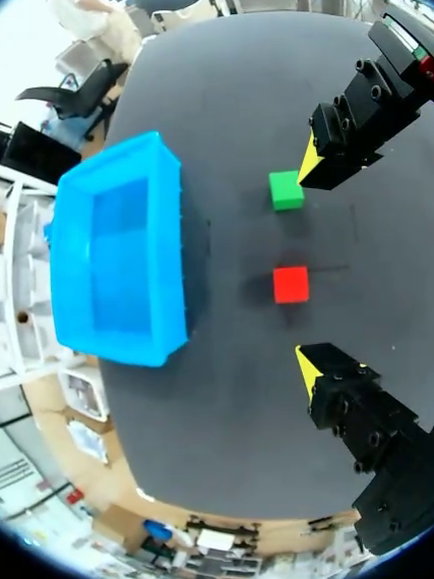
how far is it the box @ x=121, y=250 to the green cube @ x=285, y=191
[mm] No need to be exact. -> 212
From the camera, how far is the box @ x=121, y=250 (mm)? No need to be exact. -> 261
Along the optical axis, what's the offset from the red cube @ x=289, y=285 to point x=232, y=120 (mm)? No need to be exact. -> 33
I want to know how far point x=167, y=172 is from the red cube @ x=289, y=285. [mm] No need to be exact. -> 168
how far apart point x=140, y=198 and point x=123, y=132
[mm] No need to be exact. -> 155
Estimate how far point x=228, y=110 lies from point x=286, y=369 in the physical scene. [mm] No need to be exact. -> 335
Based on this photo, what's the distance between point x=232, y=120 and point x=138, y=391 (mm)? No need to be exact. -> 391
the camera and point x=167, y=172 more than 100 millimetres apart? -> Yes.
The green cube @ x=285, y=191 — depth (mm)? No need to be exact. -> 180
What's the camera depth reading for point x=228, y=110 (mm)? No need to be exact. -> 217
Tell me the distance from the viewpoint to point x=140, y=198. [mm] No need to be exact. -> 251
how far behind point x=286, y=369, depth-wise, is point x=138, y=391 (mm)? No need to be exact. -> 54
